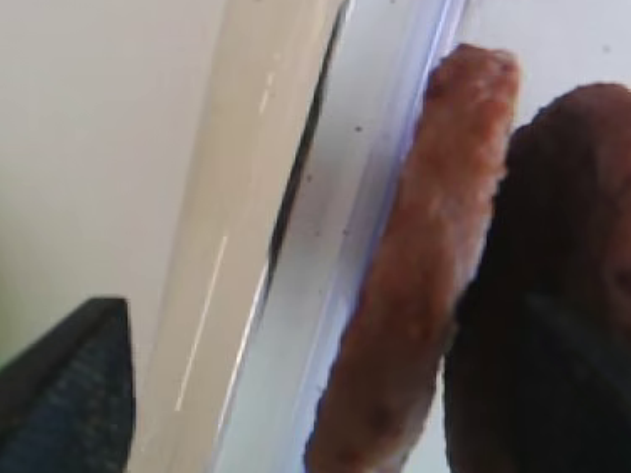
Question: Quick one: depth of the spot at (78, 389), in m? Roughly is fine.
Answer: That's 0.10 m.

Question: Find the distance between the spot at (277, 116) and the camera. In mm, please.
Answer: 200 mm from the camera.

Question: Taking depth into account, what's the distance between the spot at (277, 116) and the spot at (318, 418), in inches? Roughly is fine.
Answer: Just about 4 in.

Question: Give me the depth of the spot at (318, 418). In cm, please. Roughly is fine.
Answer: It's 13 cm away.

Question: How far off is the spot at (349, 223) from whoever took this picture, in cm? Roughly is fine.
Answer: The depth is 21 cm.

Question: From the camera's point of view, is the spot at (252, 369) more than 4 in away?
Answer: Yes.

